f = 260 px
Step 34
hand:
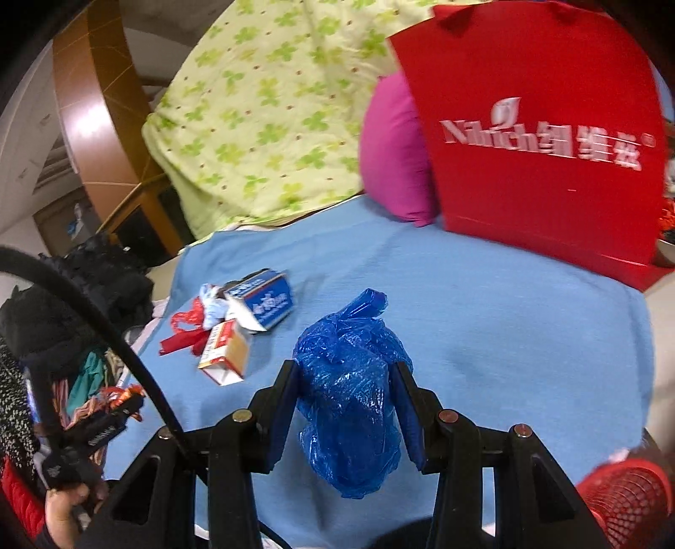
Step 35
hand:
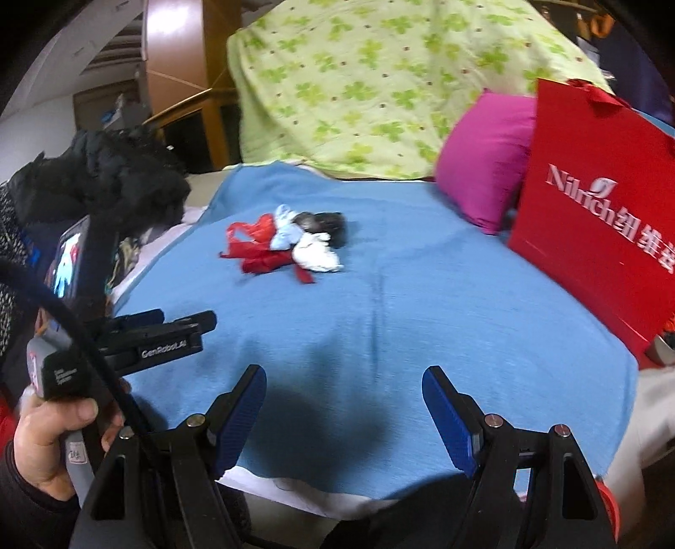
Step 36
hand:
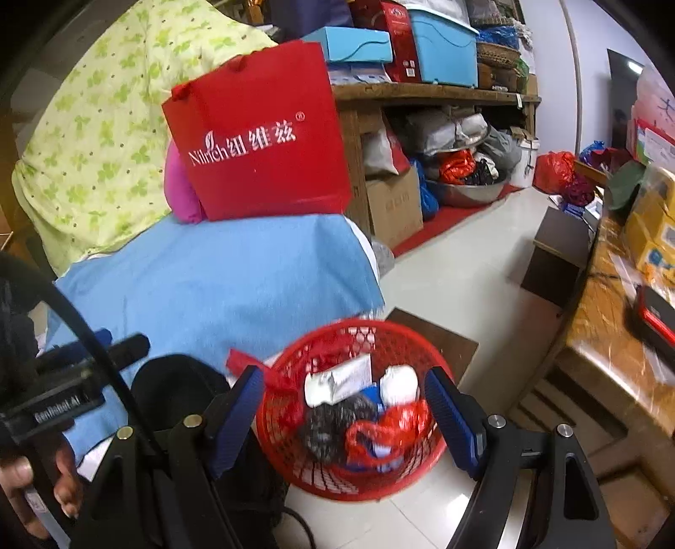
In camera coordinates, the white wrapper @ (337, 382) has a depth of 32.0 cm.
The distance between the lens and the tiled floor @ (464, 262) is 93.0 cm.
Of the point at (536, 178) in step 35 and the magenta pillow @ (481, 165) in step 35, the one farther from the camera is the magenta pillow @ (481, 165) in step 35.
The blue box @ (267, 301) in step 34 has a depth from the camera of 35.7 cm.
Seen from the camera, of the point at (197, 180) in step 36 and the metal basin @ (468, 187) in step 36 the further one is the metal basin @ (468, 187) in step 36.
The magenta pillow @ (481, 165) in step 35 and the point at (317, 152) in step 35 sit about 62.9 cm from each other.
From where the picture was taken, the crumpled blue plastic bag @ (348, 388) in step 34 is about 10.6 cm away.
